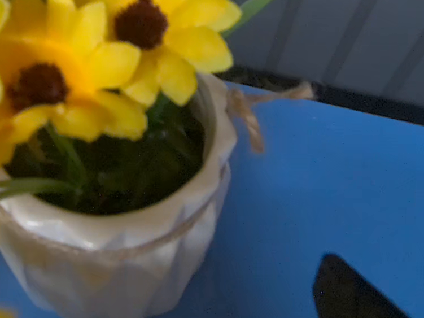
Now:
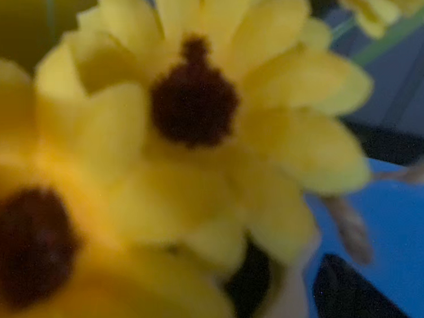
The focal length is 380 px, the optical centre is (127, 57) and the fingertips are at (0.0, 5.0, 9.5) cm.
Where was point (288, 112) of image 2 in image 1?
[192, 29]
